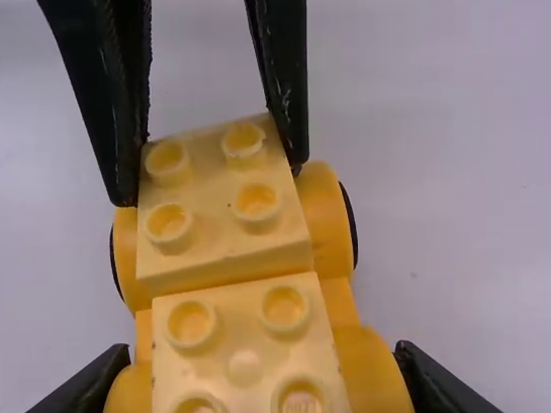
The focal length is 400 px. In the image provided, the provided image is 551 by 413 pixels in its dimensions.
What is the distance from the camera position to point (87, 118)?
72 mm

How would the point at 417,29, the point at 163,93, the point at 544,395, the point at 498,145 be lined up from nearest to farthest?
the point at 544,395 → the point at 498,145 → the point at 163,93 → the point at 417,29

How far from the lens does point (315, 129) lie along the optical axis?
166 millimetres

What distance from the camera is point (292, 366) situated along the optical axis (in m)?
0.06

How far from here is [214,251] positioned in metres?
0.07

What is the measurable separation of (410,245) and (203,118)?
0.10m

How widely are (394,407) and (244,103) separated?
14.6 centimetres

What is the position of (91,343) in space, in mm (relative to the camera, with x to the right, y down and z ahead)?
(-53, 40, 110)

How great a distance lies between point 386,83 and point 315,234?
12.0 centimetres

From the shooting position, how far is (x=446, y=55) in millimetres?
199

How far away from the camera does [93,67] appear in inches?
2.71

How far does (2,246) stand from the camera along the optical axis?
0.443 ft

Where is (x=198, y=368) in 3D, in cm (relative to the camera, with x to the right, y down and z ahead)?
(-1.3, 2.7, 6.4)

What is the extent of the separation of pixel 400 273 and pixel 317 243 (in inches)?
1.62

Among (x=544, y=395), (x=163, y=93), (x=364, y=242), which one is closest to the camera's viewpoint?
(x=544, y=395)

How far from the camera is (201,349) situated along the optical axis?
65 millimetres

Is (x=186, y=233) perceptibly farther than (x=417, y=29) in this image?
No

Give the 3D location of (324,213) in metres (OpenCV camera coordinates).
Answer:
(0.011, 0.002, 0.094)

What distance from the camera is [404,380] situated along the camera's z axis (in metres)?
0.07

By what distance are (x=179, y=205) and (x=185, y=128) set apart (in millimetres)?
106

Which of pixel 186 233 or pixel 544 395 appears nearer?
pixel 186 233

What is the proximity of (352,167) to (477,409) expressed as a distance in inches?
3.96

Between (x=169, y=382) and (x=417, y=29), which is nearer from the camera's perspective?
(x=169, y=382)
